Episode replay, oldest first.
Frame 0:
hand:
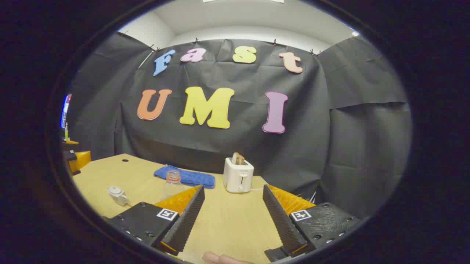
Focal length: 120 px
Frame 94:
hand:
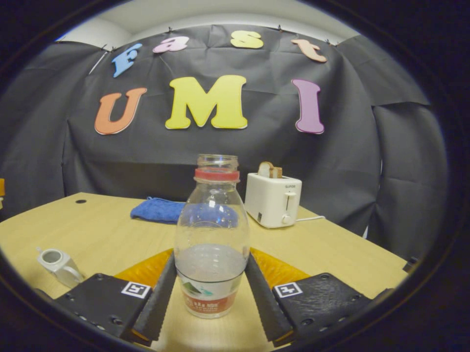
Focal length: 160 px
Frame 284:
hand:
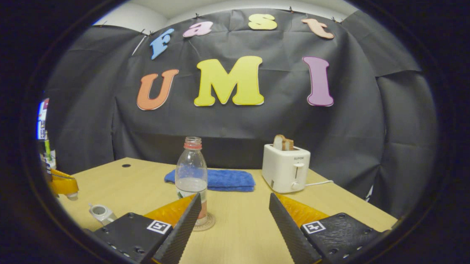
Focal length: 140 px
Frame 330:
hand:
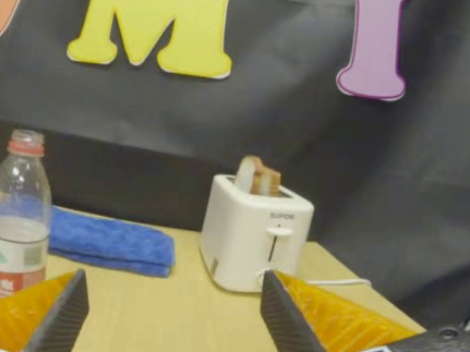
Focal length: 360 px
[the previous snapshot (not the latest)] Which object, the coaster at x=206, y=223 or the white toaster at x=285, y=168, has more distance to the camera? The white toaster is the farther one.
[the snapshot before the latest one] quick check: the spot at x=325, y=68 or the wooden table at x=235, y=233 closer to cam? The wooden table at x=235, y=233 is the nearer one.
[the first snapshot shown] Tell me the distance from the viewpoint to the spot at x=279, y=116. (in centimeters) I'd say 70.1 centimeters.
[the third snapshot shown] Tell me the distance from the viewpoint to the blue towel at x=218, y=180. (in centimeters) About 46.4 centimeters.
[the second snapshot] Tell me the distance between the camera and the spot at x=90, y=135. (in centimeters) About 59.2 centimeters.
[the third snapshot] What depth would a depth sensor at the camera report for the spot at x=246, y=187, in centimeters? Close to 43.5 centimeters.
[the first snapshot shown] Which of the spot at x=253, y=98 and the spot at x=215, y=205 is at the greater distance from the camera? Farther: the spot at x=253, y=98
